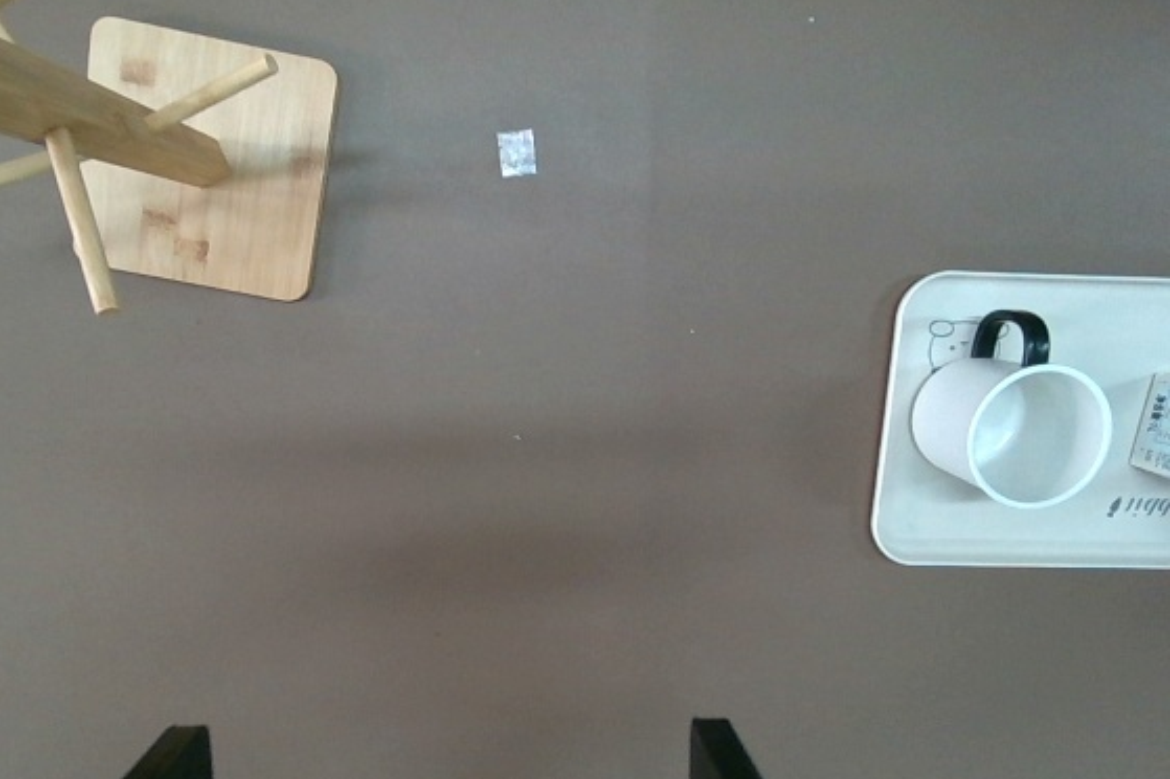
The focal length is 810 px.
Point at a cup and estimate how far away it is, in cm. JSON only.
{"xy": [1024, 430], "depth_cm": 59.5}
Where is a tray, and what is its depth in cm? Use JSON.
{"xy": [1108, 321], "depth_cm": 58.8}
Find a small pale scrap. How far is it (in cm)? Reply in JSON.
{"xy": [515, 143], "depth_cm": 55.4}
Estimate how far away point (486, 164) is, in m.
0.556
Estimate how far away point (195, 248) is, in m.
0.556
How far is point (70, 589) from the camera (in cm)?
60.9
